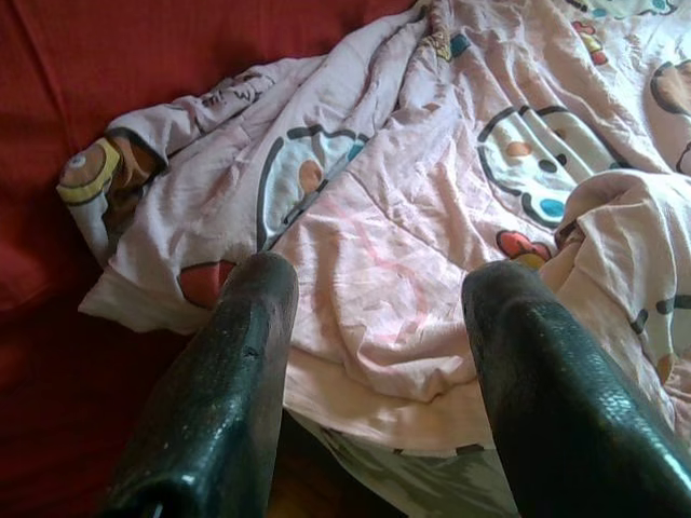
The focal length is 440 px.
depth reading for pixel [233, 95] ... 0.442 meters.
pixel [498, 294] camera distance ... 0.087 meters.
pixel [122, 25] depth value ... 0.328 meters.
depth reading for pixel [410, 166] ... 0.485 meters.
